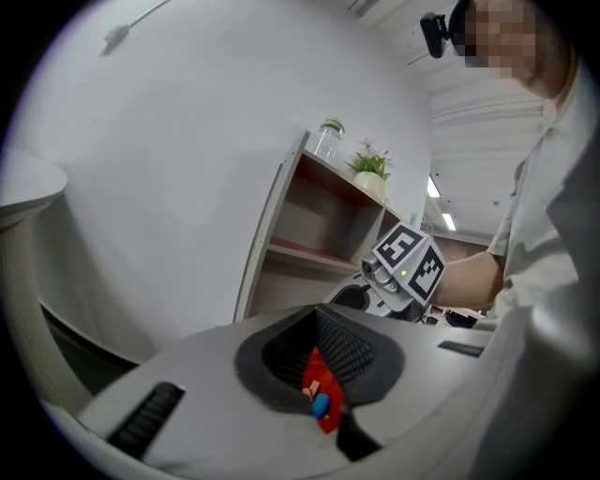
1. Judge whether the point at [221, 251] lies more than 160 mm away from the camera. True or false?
true
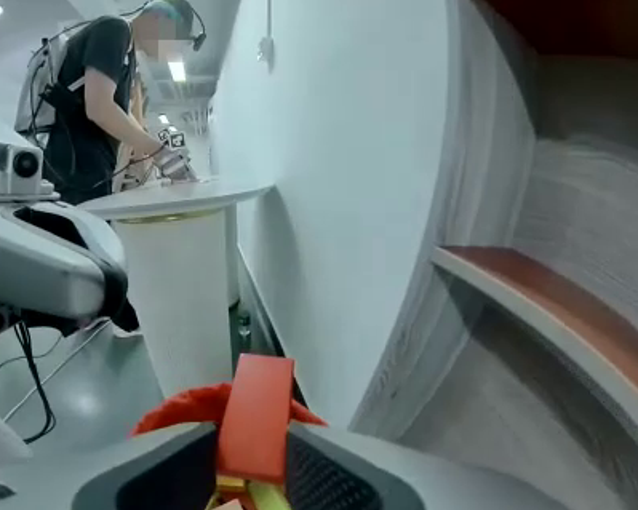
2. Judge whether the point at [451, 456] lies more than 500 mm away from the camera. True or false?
false
